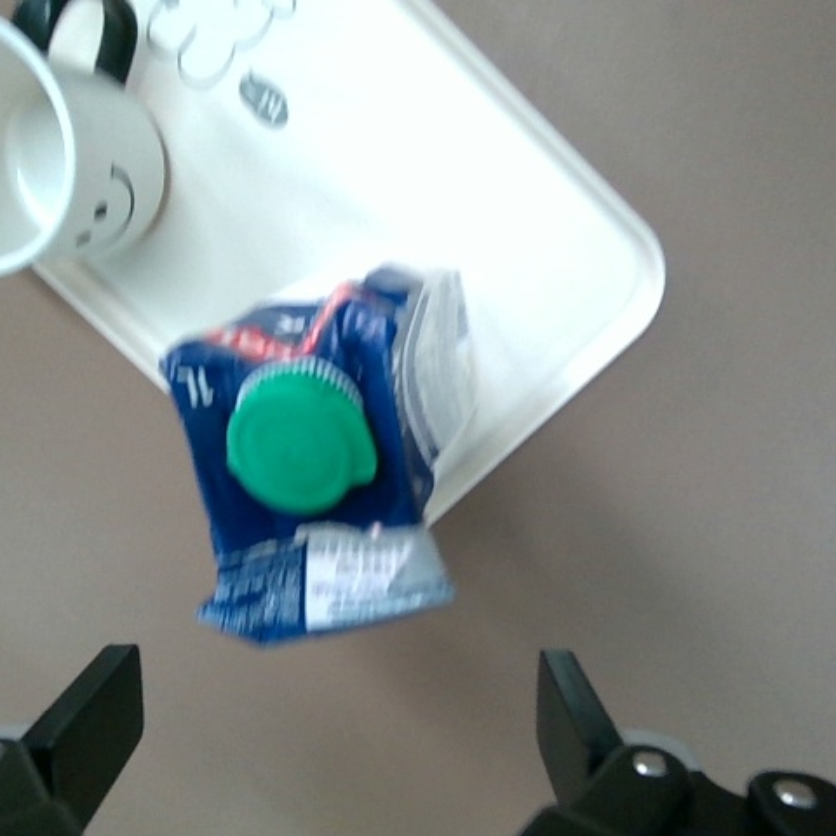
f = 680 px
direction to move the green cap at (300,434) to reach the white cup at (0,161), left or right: left
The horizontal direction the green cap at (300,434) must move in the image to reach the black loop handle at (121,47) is left.
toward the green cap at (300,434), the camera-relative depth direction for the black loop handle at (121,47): closer
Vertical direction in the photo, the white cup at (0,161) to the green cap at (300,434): down.
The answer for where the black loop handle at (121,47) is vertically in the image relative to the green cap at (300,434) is up.
